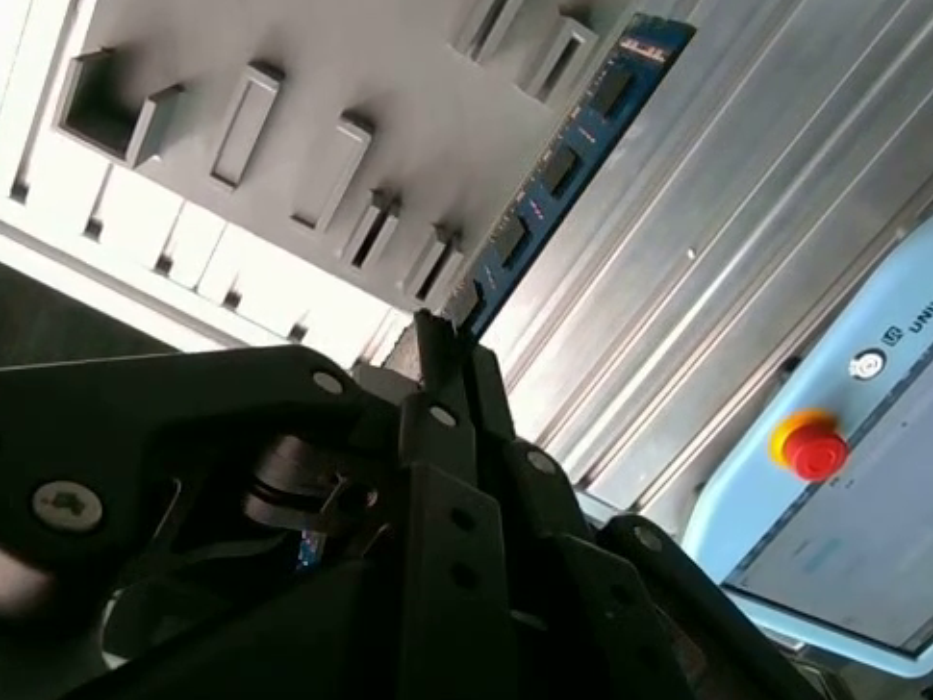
Query: How much jaw opening does the red button located at 814,450 require? Spell it out.
Result: one inch
